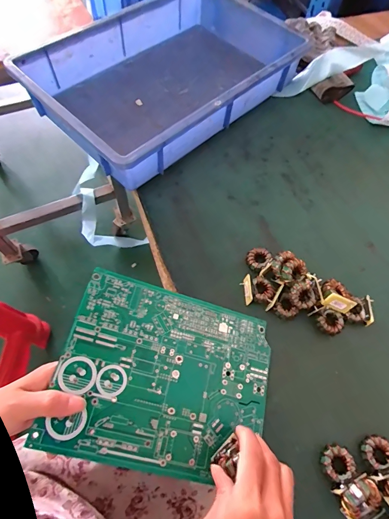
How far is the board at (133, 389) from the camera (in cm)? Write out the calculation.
Edges: (60, 356), (264, 422)
Physical size ≈ 22.7 cm
Size in the image = sqrt((264 - 60)^2 + (422 - 356)^2) = 214 px
Focal length ≈ 320 px
Distance from the camera = focal length * physical size / size in the image = 320 * 22.7 / 214 = 33.9 cm
